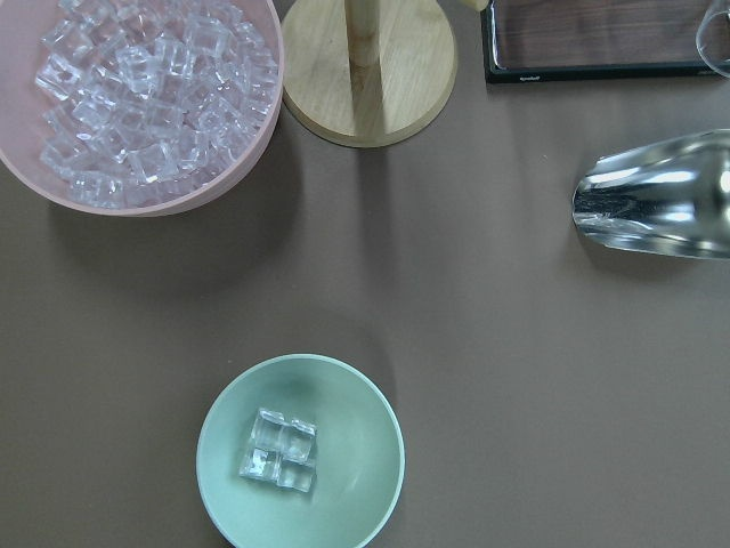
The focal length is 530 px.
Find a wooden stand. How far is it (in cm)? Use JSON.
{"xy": [371, 63], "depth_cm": 42.3}
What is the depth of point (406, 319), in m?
0.414
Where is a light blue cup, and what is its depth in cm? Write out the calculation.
Location: (348, 505)
Endpoints: (197, 450), (403, 450)
Span in pixels = 403 - 197 = 206 px
Real span ~ 13.7 cm
Depth = focal length * real span / span in pixels = 530 * 13.7 / 206 = 35.2 cm
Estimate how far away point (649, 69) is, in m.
0.430
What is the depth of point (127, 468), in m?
0.398
